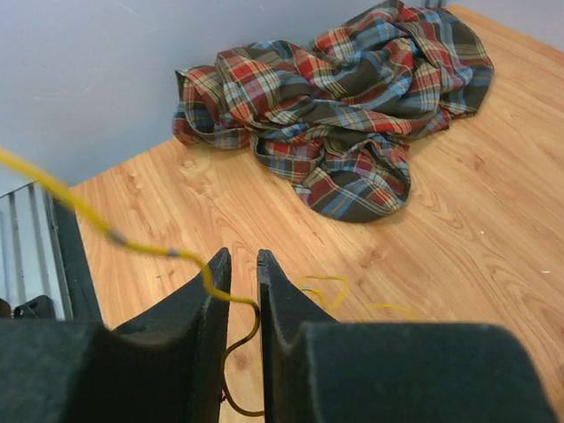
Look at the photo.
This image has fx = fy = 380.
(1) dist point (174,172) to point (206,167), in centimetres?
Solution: 4.6 centimetres
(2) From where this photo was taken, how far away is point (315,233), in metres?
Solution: 0.431 metres
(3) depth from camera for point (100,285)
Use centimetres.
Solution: 42.9 centimetres
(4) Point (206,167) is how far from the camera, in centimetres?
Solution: 51.5 centimetres
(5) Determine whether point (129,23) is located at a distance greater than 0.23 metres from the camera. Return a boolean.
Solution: true
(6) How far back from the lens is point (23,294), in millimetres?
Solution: 436 millimetres
